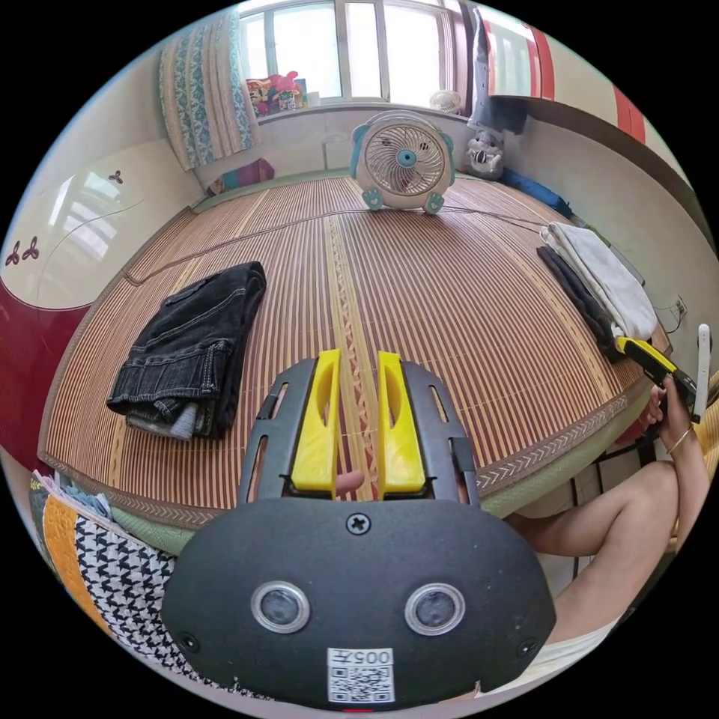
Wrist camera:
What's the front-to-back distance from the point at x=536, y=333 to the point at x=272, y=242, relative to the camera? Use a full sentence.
The point at x=272, y=242 sits deeper in the scene than the point at x=536, y=333, by 24.2 centimeters.
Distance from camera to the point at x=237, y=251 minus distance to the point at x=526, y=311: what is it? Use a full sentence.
How much farther the point at x=237, y=251 is than the point at x=526, y=311 from the camera: 21.7 centimeters.
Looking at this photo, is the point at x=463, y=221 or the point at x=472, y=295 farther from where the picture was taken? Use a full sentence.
Of the point at x=463, y=221 and the point at x=472, y=295, the one with the larger depth is the point at x=463, y=221.
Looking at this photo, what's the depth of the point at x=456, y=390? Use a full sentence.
Seen from the camera, the point at x=456, y=390 lies at a depth of 31.4 centimeters.
